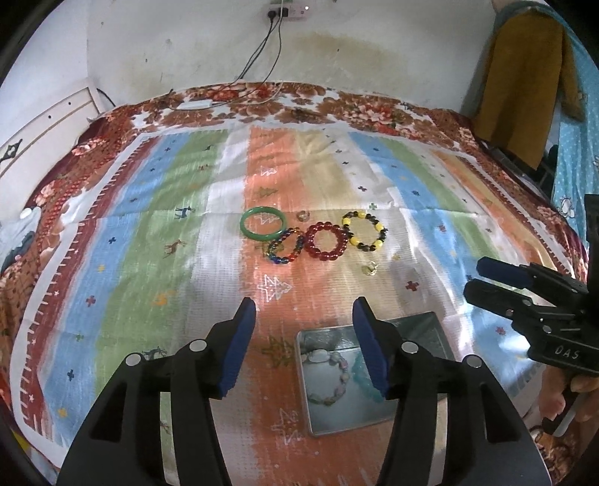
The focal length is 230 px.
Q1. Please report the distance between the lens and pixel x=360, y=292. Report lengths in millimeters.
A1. Pixel x=360, y=292 sits about 286mm away.

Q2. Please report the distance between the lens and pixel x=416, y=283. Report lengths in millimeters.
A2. Pixel x=416, y=283 sits about 302mm away.

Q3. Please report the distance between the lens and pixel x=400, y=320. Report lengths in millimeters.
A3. Pixel x=400, y=320 sits about 192mm away.

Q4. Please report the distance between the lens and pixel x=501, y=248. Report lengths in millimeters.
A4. Pixel x=501, y=248 sits about 394mm away.

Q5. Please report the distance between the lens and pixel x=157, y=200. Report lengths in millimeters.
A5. Pixel x=157, y=200 sits about 359mm away.

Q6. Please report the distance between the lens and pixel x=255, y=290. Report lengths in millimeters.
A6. Pixel x=255, y=290 sits about 267mm away.

